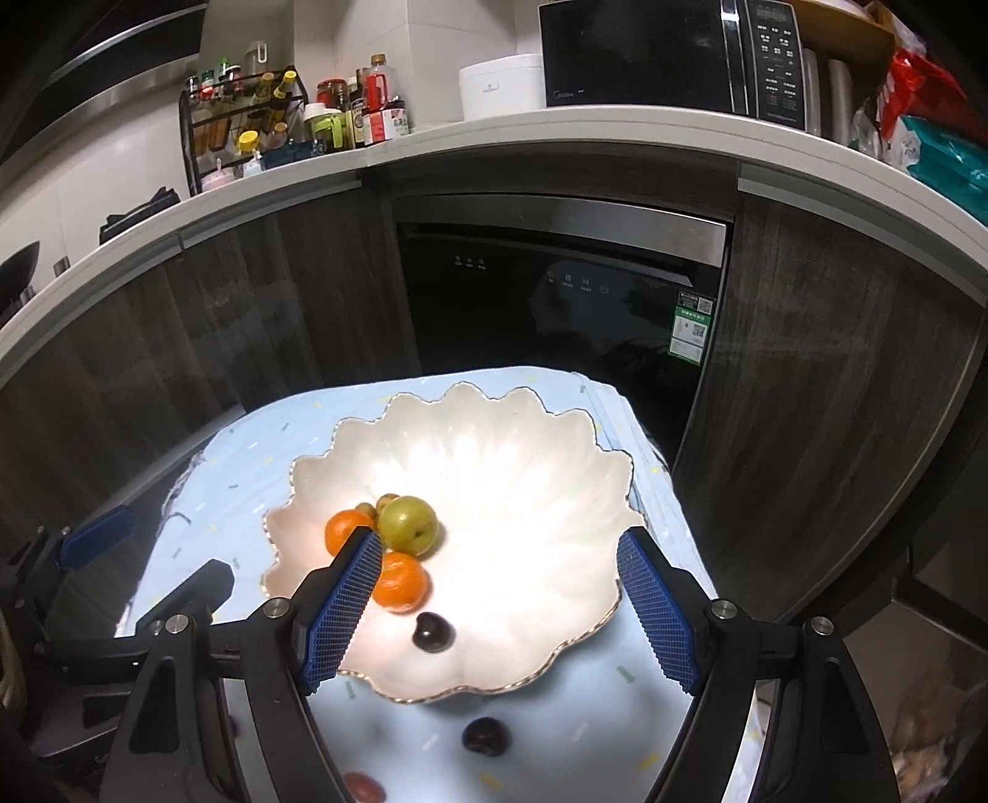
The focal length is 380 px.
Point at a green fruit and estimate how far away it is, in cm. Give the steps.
Position in the image: (406, 522)
Edges: (378, 517), (438, 532)
Size in pixels = sqrt((438 - 378)**2 + (532 - 517)**2) = 62 px
True size ~ 4.7 cm
Distance from the camera = focal length * true size / size in pixels = 380 * 4.7 / 62 = 28.8 cm
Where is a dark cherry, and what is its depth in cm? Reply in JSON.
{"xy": [488, 737], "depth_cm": 16.8}
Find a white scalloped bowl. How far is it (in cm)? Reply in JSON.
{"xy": [523, 489], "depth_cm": 33.2}
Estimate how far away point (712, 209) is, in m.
0.288
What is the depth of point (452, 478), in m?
0.357
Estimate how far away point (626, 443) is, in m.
0.364
